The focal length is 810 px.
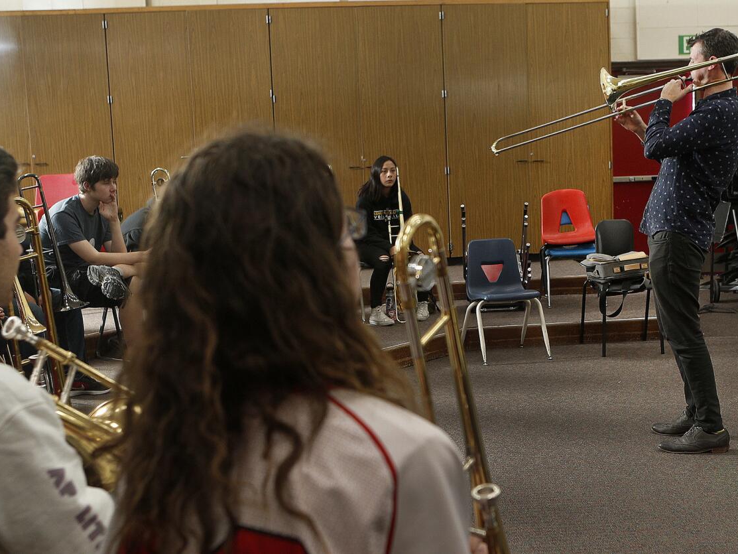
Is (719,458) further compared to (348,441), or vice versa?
(719,458)

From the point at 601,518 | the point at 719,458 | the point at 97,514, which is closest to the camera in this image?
the point at 97,514

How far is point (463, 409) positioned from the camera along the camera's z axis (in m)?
1.30

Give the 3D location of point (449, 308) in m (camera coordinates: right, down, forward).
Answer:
(0.13, 0.05, 1.30)

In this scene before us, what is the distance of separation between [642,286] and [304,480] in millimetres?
5005

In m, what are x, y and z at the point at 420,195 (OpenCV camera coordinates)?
(0.50, -0.81, 8.03)

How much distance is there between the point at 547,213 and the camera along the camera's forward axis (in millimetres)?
6934

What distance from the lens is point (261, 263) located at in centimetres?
70

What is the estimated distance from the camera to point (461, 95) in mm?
8029

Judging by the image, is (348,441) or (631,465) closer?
(348,441)

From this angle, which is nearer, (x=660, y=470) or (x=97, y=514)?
(x=97, y=514)

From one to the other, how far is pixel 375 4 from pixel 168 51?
6.74 feet

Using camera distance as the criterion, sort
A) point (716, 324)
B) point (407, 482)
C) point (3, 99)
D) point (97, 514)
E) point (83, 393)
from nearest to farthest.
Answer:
point (407, 482)
point (97, 514)
point (83, 393)
point (716, 324)
point (3, 99)

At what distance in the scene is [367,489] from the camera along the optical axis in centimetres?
64

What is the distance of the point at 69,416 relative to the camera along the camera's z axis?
124 centimetres

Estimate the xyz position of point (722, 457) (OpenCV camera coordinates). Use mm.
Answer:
(1377, 704, 3204)

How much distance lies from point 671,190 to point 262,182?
2640mm

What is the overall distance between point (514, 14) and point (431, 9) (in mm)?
814

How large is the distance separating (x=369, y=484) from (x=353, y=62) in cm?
762

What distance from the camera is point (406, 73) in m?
7.97

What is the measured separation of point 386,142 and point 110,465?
696 centimetres

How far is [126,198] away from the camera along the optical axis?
7.77 m

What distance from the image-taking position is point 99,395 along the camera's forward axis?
14.0ft
